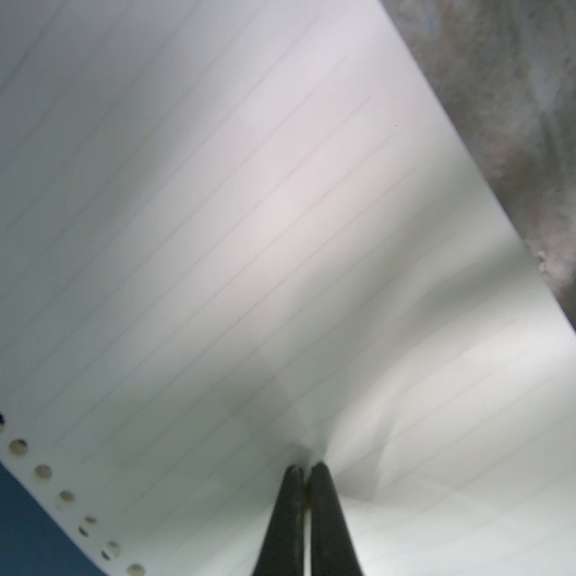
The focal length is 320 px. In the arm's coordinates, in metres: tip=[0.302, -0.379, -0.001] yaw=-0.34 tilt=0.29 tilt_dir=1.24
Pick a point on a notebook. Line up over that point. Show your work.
Notebook: at (196, 269)
Spot straight below the gripper: (307, 475)
Error right in the picture ≈ -0.026 m
Error up in the picture ≈ 0.059 m
Picture right, in the arm's axes = (cos(yaw), sin(yaw)) = (cos(-0.34), sin(-0.34)) = (0.943, -0.333)
Picture up, in the arm's axes = (-sin(yaw), cos(yaw)) = (0.333, 0.943)
Move = error right * picture right + error up * picture up = -0.026 * (0.943, -0.333) + 0.059 * (0.333, 0.943) = (-0.005, 0.064) m
Goal = tip + move = (0.302, -0.379) + (-0.005, 0.064) = (0.297, -0.315) m
Distance to move = sqrt((-0.005)^2 + 0.064^2) = 0.064 m
Lined up to begin with (within 0.02 m)? 0.064 >= 0.02, so no
